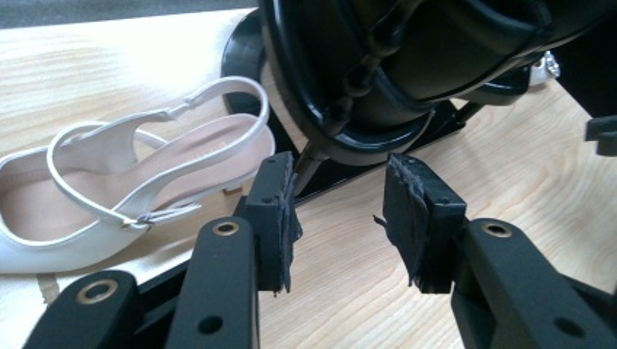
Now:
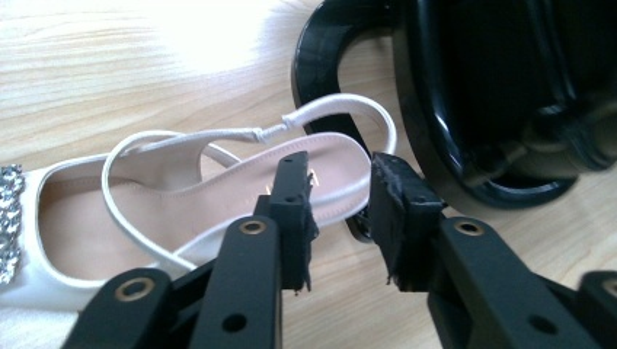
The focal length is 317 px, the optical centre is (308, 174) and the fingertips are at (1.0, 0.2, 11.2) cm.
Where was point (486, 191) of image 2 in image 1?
[350, 139]
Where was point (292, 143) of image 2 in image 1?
[207, 124]
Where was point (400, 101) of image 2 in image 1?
[274, 78]
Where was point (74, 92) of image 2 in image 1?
[25, 105]
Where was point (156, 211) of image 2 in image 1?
[101, 188]
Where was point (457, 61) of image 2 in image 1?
[310, 44]
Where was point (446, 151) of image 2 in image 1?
[308, 109]
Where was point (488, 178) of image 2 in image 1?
[342, 126]
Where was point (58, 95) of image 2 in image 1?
[11, 108]
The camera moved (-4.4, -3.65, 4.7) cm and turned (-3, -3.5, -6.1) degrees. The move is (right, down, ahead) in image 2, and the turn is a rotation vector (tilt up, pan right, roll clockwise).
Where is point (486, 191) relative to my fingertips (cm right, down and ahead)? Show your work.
In image 1: (350, 139)
Lens distortion: small
Without the rotation = (350, 139) rotated by (3, 3.5, 6.1) degrees = (375, 127)
Shift in x = 375 − 486 = -111 px
Pixels from centre = 375 − 308 = 67 px
Depth = (focal length × move right − pixels from centre × move ahead) ÷ shift = (317 × (-4.4) − 67 × 4.7) ÷ (-111) = (-1394.8 − 314.9) ÷ (-111) = -1709.7 ÷ (-111) = 15.4 cm
Right of the camera = (x − centre x) × depth ÷ focal length = (486 − 308) × 15.4 ÷ 317 = 8.6 cm
Down from the camera = (y − centre y) × depth ÷ focal length = (191 − 174) × 15.4 ÷ 317 = 0.8 cm
Offset = (right, down, depth) − fingertips = (8.6, 0.8, 15.4) − (1.0, 0.2, 11.2) = (7.6, 0.6, 4.2) cm
Would closing now pinch that exact spot? no
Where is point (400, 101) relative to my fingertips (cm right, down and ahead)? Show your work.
In image 1: (274, 78)
Lens distortion: small
Without the rotation = (274, 78) rotated by (3, 3.5, 6.1) degrees = (304, 58)
Shift in x = 304 − 400 = -96 px
Pixels from centre = 304 − 308 = -4 px
Depth = (focal length × move right − pixels from centre × move ahead) ÷ shift = (317 × (-4.4) − (-4) × 4.7) ÷ (-96) = (-1394.8 − (-18.8)) ÷ (-96) = -1376 ÷ (-96) = 14.3 cm
Right of the camera = (x − centre x) × depth ÷ focal length = (400 − 308) × 14.3 ÷ 317 = 4.2 cm
Down from the camera = (y − centre y) × depth ÷ focal length = (101 − 174) × 14.3 ÷ 317 = -3.3 cm
Offset = (right, down, depth) − fingertips = (4.2, -3.3, 14.3) − (1.0, 0.2, 11.2) = (3.2, -3.5, 3.1) cm
Would closing now pinch that exact spot? no
